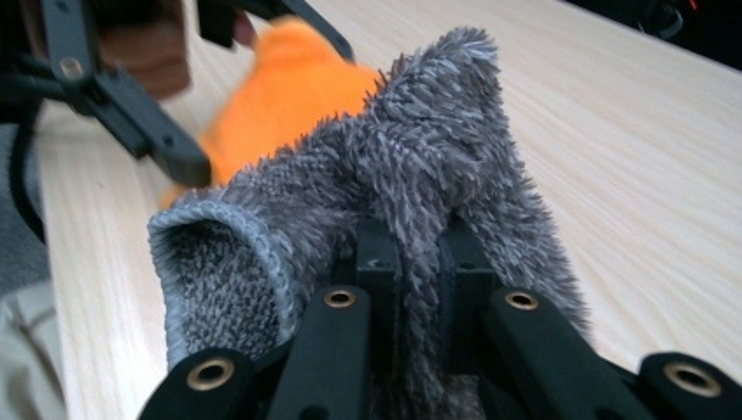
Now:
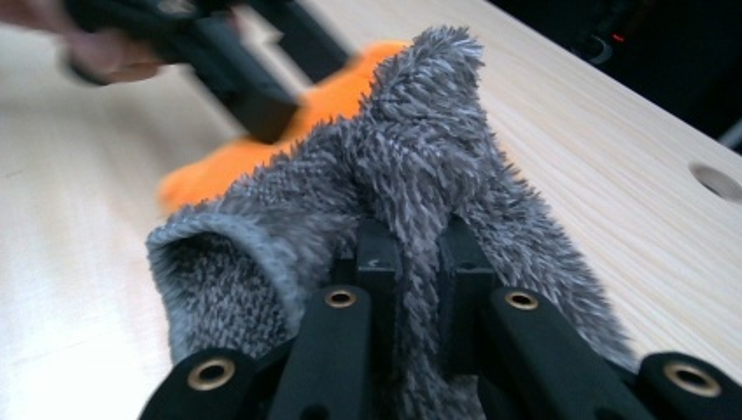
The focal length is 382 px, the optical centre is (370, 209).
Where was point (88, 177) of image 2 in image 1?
[158, 183]
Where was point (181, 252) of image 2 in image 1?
moved
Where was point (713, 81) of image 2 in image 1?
out of view
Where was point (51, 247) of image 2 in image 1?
[131, 241]
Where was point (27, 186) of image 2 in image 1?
[112, 193]
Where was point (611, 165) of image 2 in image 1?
[666, 136]
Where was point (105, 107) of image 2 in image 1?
hidden
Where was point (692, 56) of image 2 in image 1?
out of view
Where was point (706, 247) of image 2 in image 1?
out of view
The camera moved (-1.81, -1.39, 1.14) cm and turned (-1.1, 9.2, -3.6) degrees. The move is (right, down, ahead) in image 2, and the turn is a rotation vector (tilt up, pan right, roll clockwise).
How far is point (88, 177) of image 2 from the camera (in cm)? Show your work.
Match in image 1: (158, 183)
Lens distortion: small
Without the rotation = (158, 183) rotated by (1.1, -9.2, 3.6) degrees = (71, 155)
Parallax in y = 155 - 177 = -22 px
Pixels from centre = 155 - 209 = -54 px
Depth = (focal length * move down - pixels from centre * move ahead) / parallax = (382 * (-1.39) - (-54) * 1.14) / (-22) = (-530.98 - (-61.56)) / (-22) = -469.42 / (-22) = 21.3 cm
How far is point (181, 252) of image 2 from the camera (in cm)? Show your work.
Match in image 1: it moved, so can't triangulate
Depth ~ 9.8 cm
